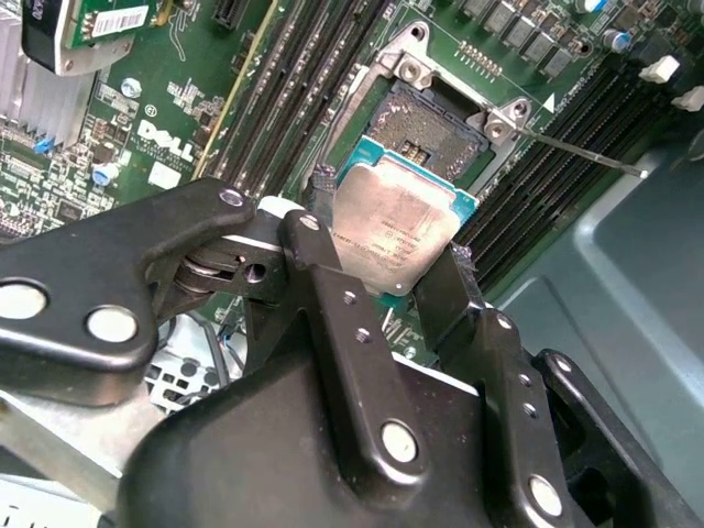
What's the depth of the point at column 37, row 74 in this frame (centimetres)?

17.6

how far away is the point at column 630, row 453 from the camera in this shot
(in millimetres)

90

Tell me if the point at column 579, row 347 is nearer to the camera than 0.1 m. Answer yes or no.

No

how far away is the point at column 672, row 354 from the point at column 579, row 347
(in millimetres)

38

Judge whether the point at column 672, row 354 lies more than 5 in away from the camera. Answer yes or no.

Yes

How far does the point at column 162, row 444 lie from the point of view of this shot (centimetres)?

5.1

